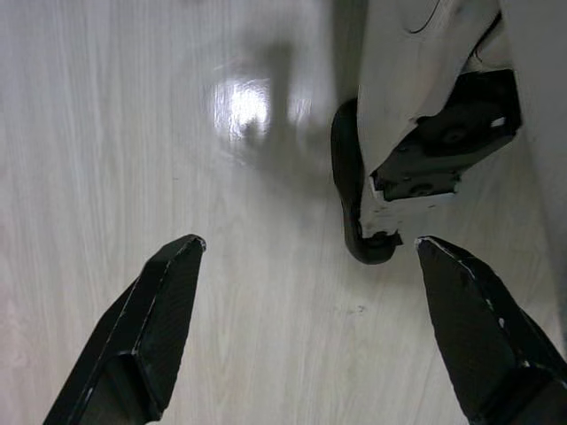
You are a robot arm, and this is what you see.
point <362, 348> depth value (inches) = 21.0
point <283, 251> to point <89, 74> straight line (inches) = 12.5
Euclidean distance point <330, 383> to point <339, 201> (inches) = 11.5
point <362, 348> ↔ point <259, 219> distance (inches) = 9.9
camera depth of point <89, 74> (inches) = 16.3
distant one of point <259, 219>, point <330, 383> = point <330, 383>
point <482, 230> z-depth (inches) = 18.2
